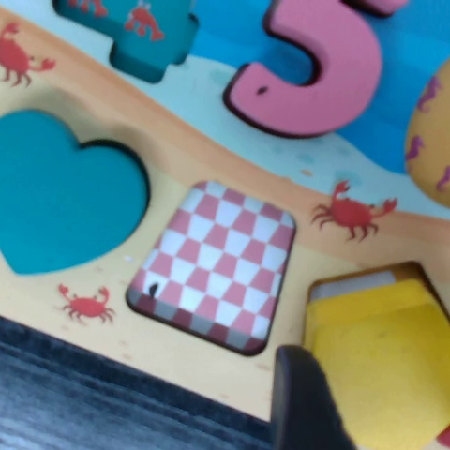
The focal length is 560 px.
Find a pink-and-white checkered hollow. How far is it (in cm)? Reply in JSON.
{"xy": [217, 265], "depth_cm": 10.4}
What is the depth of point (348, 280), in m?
0.10
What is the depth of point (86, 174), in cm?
9.3
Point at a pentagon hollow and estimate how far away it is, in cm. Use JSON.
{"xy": [358, 277], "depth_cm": 10.0}
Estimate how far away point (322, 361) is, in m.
0.10
